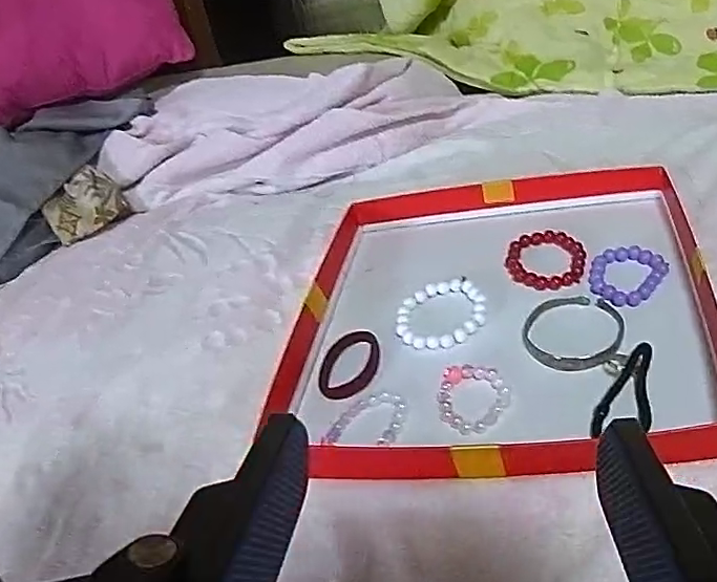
pixel (124, 427) observed depth (cm)	44.3
the shallow red tray seen at (520, 461) observed depth (cm)	31.3
pixel (22, 8) observed depth (cm)	85.3
